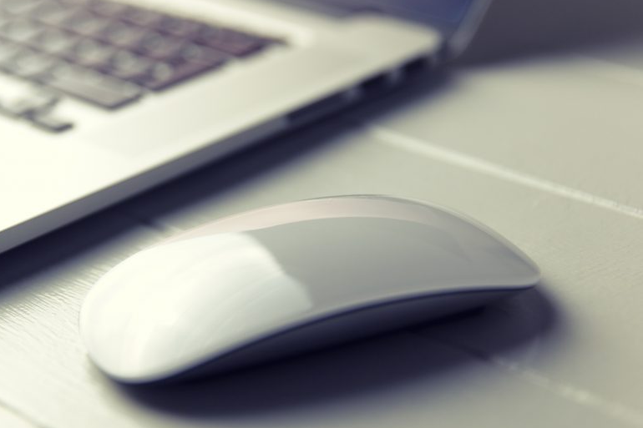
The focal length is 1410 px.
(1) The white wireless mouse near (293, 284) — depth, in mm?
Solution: 333
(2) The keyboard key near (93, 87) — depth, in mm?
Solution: 457
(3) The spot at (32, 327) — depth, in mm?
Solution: 363
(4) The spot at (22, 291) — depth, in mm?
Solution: 378
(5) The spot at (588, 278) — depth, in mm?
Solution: 387
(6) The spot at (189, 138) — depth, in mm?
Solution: 435
